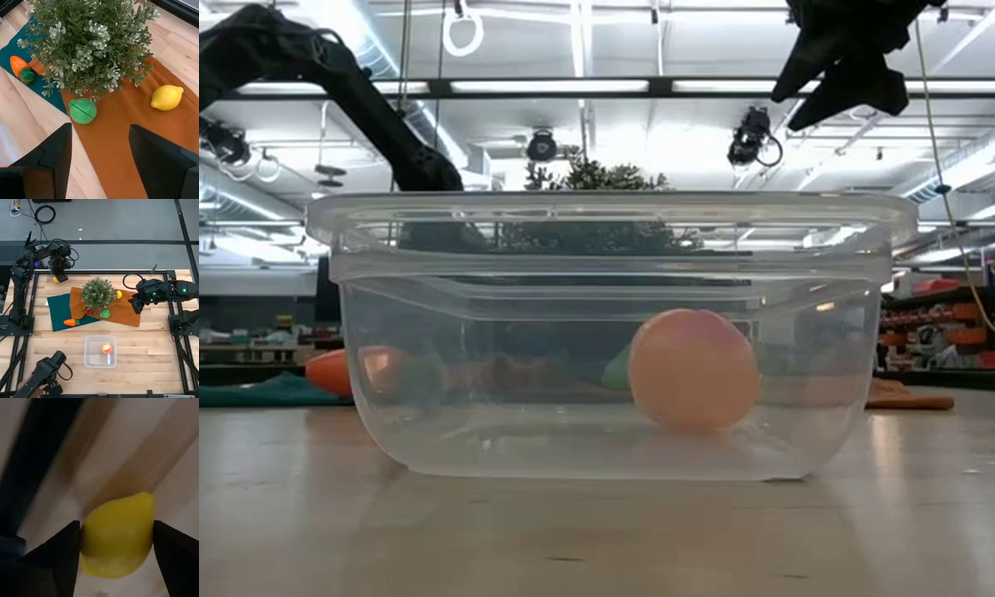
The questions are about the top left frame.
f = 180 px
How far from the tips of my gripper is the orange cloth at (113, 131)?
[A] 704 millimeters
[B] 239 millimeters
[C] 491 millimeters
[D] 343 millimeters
B

